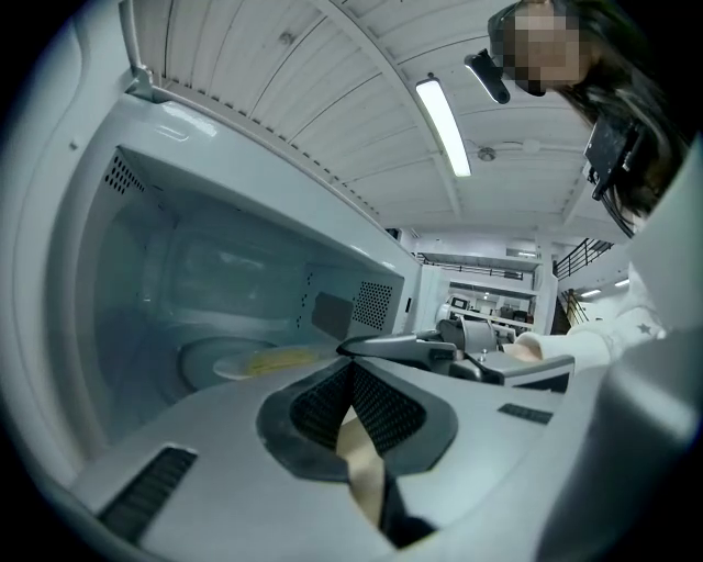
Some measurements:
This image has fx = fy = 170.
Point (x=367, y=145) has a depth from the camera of 1.8 m.
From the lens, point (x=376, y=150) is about 1.9 m away.
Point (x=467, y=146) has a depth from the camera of 1.3 m.
